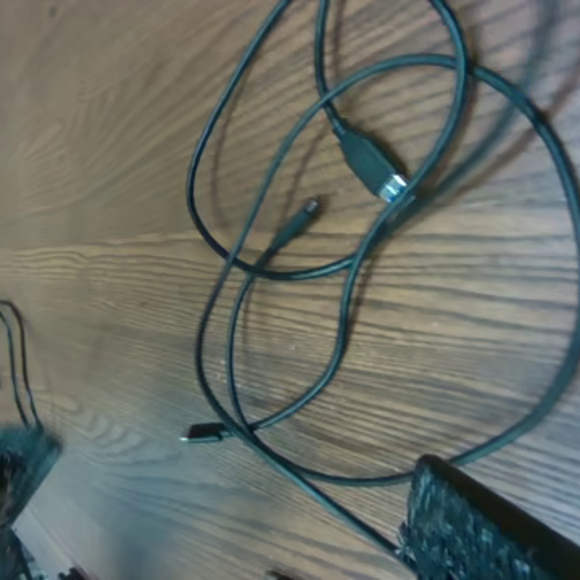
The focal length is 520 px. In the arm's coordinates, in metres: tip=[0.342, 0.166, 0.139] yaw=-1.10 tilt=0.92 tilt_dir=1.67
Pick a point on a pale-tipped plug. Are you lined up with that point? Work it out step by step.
Pale-tipped plug: at (376, 166)
Spot straight below the gripper: (534, 349)
Gap right in the picture ≈ -0.066 m
Gap up in the picture ≈ 0.069 m
Picture right, in the arm's axes = (cos(yaw), sin(yaw)) = (cos(-1.10), sin(-1.10)) = (0.454, -0.891)
Picture up, in the arm's axes = (-sin(yaw), cos(yaw)) = (0.891, 0.454)
Move = gap right * picture right + gap up * picture up = -0.066 * (0.454, -0.891) + 0.069 * (0.891, 0.454) = (0.032, 0.090) m
Goal = tip + move = (0.342, 0.166) + (0.032, 0.090) = (0.374, 0.256) m
Distance to move = sqrt(0.032^2 + 0.090^2) = 0.096 m
Lined up (within 0.02 m)? 0.096 >= 0.02, so no
